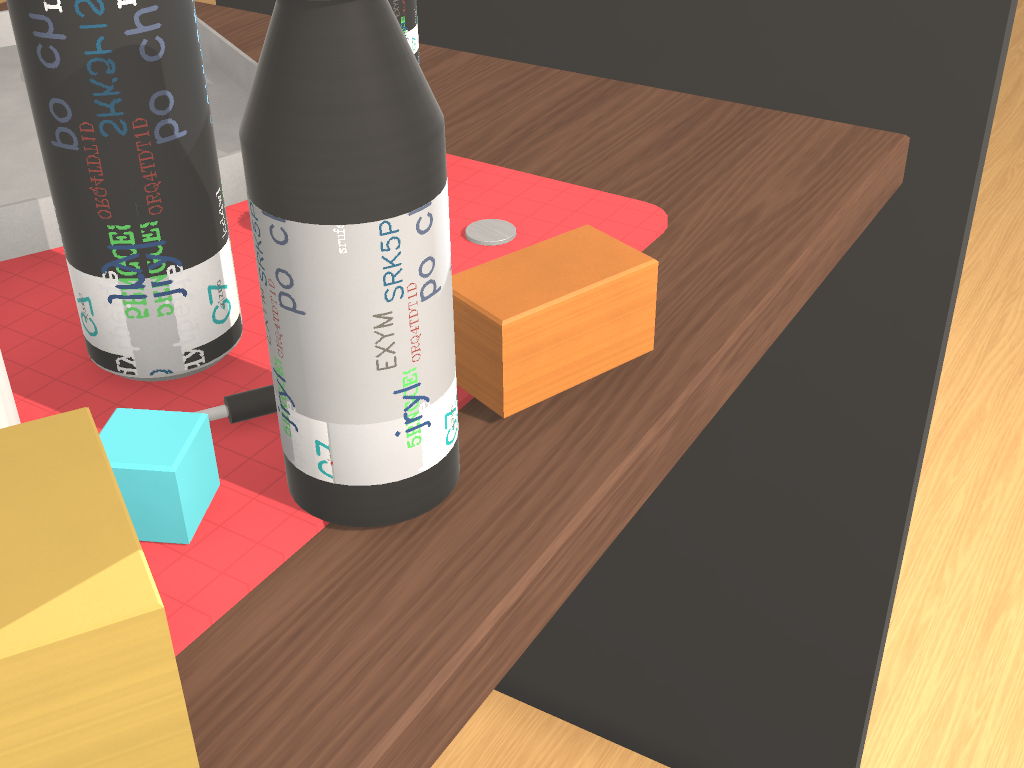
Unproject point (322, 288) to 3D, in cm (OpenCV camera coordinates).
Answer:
(-4.8, -2.4, 31.8)

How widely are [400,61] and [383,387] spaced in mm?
85

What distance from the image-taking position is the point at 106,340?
415mm

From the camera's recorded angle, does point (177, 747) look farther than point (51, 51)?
No

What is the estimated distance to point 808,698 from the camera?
101.0cm

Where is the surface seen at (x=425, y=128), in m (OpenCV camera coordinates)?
(-0.021, -0.062, 0.309)

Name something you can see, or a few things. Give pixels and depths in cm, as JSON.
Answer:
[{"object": "block", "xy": [551, 317], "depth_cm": 39.6}]

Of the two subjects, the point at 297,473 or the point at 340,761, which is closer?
the point at 340,761

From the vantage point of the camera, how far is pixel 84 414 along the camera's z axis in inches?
11.87

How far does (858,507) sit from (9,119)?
603mm

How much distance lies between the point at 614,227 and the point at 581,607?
0.636 m

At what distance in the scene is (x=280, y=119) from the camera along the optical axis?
30.0 cm

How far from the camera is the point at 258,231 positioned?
0.322 m

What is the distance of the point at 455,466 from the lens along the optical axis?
0.373 meters

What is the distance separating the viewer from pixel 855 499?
893 mm

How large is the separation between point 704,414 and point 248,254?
192mm

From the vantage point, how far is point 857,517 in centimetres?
90.0

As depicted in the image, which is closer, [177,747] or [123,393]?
[177,747]
